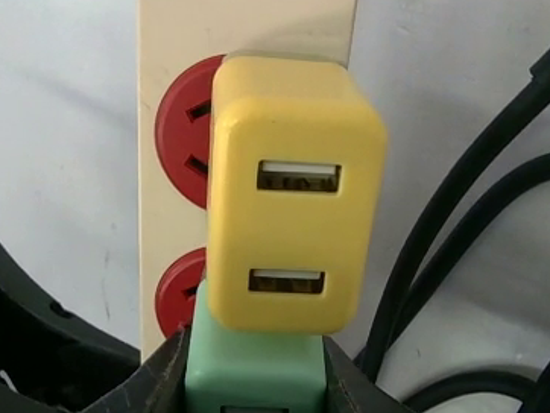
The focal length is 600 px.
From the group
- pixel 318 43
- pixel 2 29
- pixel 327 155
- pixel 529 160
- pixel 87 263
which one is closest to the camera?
pixel 327 155

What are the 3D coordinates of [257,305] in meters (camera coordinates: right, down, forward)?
(-0.003, 0.017, 0.102)

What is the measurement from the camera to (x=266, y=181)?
9.5 cm

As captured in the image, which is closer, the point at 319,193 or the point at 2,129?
the point at 319,193

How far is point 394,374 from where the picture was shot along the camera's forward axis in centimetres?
20.6

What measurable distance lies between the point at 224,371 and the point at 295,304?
0.057 ft

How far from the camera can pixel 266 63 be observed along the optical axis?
0.116 m

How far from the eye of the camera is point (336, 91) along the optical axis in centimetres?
9.9

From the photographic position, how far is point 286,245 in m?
0.097

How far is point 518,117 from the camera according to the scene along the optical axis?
148 mm

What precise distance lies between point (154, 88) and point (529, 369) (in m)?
0.131

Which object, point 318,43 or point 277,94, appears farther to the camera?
point 318,43

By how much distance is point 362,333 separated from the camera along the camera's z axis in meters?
0.215

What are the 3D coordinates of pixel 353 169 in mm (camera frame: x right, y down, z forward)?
(12, -5, 93)

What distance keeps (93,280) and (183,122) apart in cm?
24.8

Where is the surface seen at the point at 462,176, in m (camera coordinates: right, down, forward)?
(0.050, -0.008, 0.162)

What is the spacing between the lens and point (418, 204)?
0.630ft

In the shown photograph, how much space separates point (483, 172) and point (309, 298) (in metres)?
0.081

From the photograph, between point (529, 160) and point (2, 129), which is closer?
point (529, 160)

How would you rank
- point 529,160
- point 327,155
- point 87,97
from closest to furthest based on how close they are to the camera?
point 327,155
point 529,160
point 87,97

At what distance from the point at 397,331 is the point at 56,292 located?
0.270 metres

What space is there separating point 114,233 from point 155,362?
0.721 ft

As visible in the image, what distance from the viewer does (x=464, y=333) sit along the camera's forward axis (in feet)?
0.610
